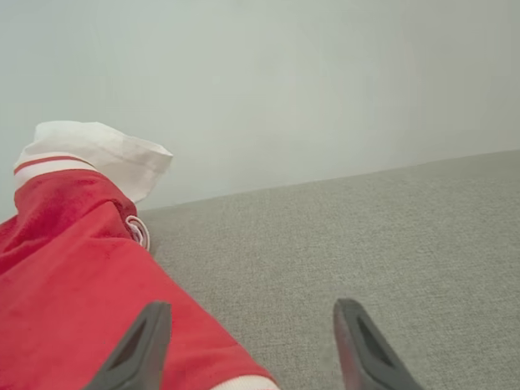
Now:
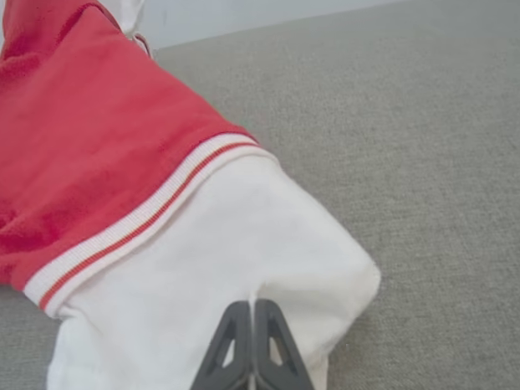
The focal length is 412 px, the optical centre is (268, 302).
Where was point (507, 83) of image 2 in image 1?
[519, 299]
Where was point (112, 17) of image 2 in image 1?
[124, 212]
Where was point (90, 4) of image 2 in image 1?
[109, 200]
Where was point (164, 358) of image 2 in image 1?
out of view
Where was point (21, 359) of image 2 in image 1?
out of view
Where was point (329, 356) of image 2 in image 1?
out of view
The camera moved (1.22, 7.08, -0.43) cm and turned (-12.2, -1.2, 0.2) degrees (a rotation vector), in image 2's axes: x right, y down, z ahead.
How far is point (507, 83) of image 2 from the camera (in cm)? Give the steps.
In image 1: (519, 299)
Lens distortion: small
Without the rotation = (519, 299) rotated by (12.2, 1.2, -0.2) degrees = (537, 208)
Disparity in y = 208 - 83 = 125 px
Pixels from centre = 208 - 302 = -94 px
Depth = (focal length * move down - pixels from centre * move ahead) / disparity = (412 * 7.08 - (-94) * (-0.43)) / 125 = (2916.96 - 40.42) / 125 = 2876.54 / 125 = 23.0 cm
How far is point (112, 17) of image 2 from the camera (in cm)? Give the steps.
In image 1: (124, 212)
Lens distortion: small
Without the rotation = (124, 212) rotated by (12.2, 1.2, -0.2) degrees = (123, 116)
Disparity in y = 116 - 17 = 99 px
Pixels from centre = 116 - 302 = -186 px
Depth = (focal length * move down - pixels from centre * move ahead) / disparity = (412 * 7.08 - (-186) * (-0.43)) / 99 = (2916.96 - 79.98) / 99 = 2836.98 / 99 = 28.7 cm
